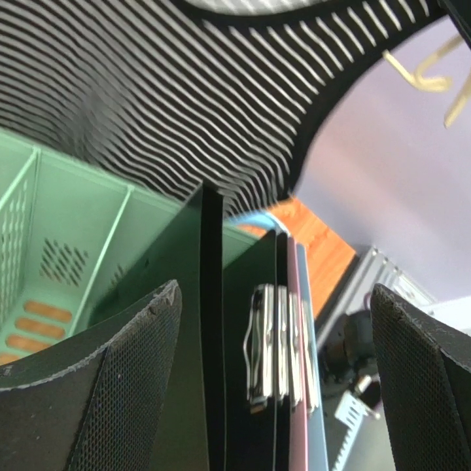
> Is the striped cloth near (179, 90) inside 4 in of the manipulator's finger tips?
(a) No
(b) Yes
a
